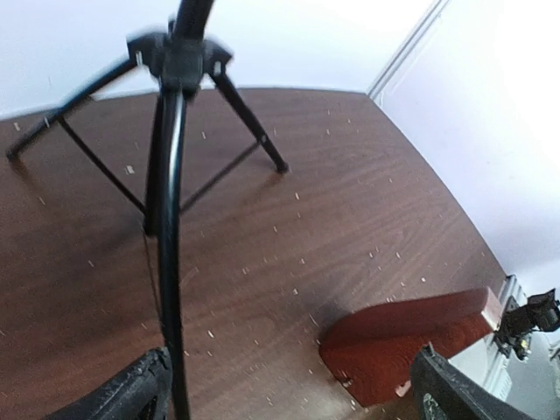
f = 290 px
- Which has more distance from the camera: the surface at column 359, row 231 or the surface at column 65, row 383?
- the surface at column 359, row 231
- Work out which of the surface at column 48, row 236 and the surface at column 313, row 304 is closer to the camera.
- the surface at column 48, row 236
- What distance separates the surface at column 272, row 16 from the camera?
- 466 mm
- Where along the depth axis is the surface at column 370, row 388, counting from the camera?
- 288 mm
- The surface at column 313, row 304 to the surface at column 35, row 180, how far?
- 399 mm
